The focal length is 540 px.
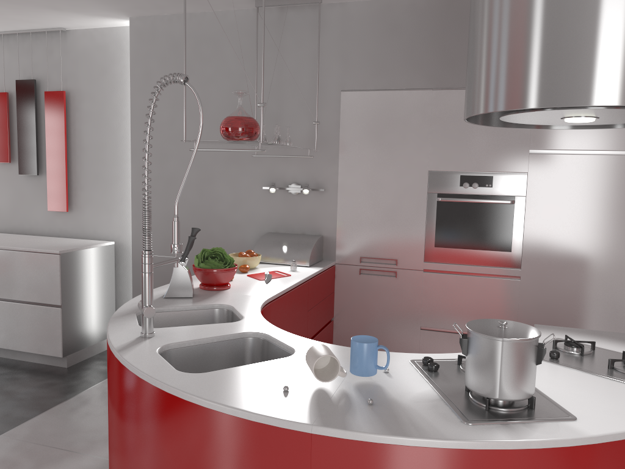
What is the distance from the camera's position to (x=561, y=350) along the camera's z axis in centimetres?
188

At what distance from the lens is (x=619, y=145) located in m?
3.15

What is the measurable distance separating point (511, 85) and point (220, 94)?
283 centimetres

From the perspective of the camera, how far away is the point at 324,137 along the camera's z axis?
12.1ft

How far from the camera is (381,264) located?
365cm

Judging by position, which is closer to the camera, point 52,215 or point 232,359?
point 232,359

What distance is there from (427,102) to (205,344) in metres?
2.25

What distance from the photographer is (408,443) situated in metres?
1.25

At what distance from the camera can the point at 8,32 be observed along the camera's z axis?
4.56 meters

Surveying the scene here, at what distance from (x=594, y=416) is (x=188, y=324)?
1633mm

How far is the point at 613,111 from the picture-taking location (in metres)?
1.39

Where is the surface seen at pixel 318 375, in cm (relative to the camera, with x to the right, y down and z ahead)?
(2, 40, 153)

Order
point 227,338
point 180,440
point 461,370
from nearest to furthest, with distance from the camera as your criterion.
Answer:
point 180,440 → point 461,370 → point 227,338

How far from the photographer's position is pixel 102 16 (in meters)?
4.05

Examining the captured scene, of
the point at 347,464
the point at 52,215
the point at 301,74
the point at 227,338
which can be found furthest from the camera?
the point at 52,215

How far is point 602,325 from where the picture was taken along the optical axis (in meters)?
3.27

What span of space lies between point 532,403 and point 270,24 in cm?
310

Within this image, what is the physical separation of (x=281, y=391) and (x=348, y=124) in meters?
2.46

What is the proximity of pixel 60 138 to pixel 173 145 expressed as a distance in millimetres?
1184

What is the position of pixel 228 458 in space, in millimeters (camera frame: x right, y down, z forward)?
(-216, 578, 1395)

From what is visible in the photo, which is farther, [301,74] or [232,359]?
[301,74]

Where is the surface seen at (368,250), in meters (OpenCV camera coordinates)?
(0.38, 0.11, 3.66)

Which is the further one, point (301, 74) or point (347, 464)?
point (301, 74)
